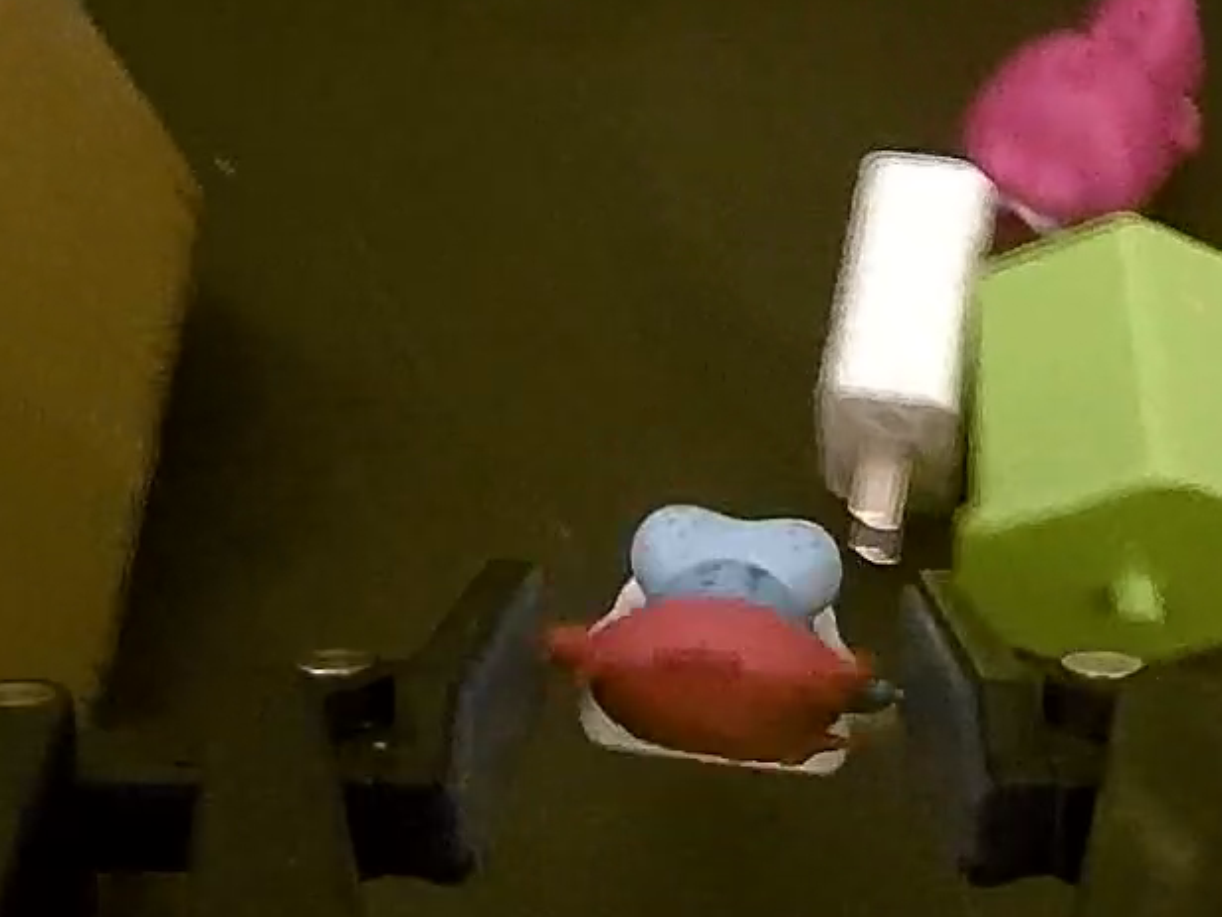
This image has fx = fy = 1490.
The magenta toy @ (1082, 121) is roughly 1.3 inches across.
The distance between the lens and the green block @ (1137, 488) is 7.5 inches.
